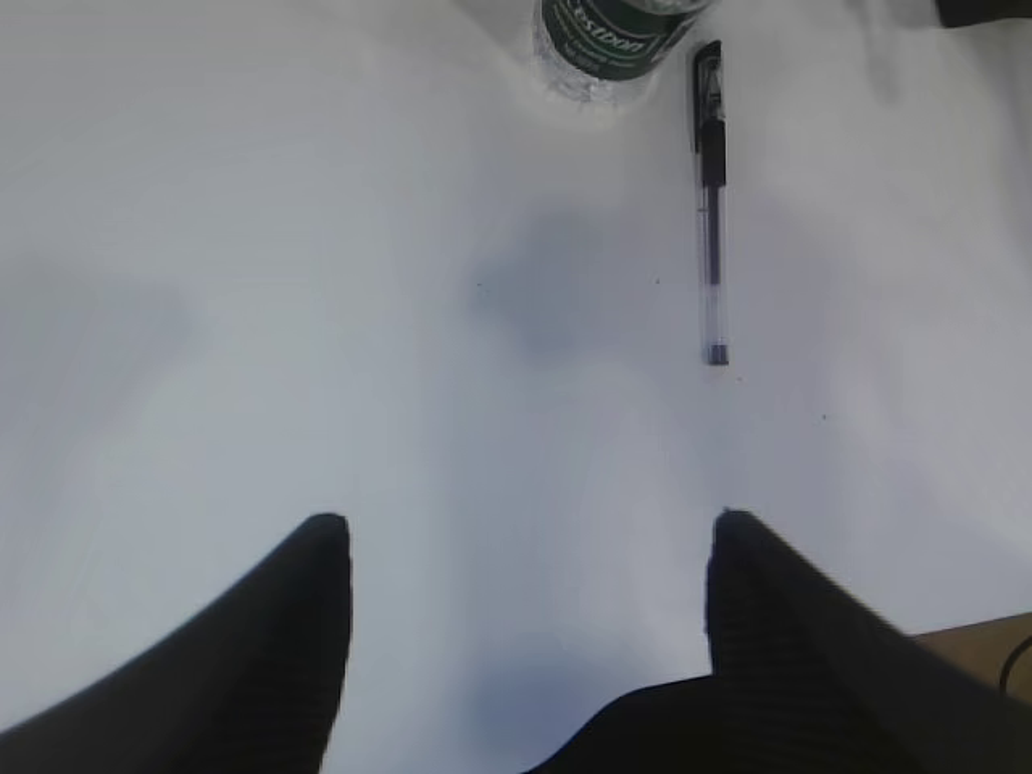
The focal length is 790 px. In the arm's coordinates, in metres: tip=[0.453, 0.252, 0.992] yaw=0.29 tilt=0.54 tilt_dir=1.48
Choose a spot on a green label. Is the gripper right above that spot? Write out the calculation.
Green label: at (610, 39)
Where the gripper would land: (411, 500)
Error right in the image ≈ 0.066 m
Error up in the image ≈ 0.176 m
Image right, in the arm's axes = (cos(yaw), sin(yaw)) = (cos(0.29), sin(0.29)) = (0.958, 0.286)
Image up, in the arm's axes = (-sin(yaw), cos(yaw)) = (-0.286, 0.958)
Move = error right × image right + error up × image up = 0.066 × (0.958, 0.286) + 0.176 × (-0.286, 0.958) = (0.013, 0.187) m
New position = tip + move = (0.453, 0.252) + (0.013, 0.187) = (0.466, 0.439) m
Distance to move = √(0.013² + 0.187²) = 0.187 m
Lined up (within 0.02 m)? 0.187 ≥ 0.02, so no
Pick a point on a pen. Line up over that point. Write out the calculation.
Pen: at (707, 63)
Where the gripper would land: (411, 500)
Error right in the image ≈ 0.132 m
Error up in the image ≈ 0.203 m
Image right, in the arm's axes = (cos(yaw), sin(yaw)) = (cos(0.29), sin(0.29)) = (0.958, 0.286)
Image up, in the arm's axes = (-sin(yaw), cos(yaw)) = (-0.286, 0.958)
Move = error right × image right + error up × image up = 0.132 × (0.958, 0.286) + 0.203 × (-0.286, 0.958) = (0.068, 0.232) m
New position = tip + move = (0.453, 0.252) + (0.068, 0.232) = (0.521, 0.484) m
Distance to move = √(0.068² + 0.232²) = 0.242 m
Lined up to begin with (within 0.02 m)? 0.242 ≥ 0.02, so no
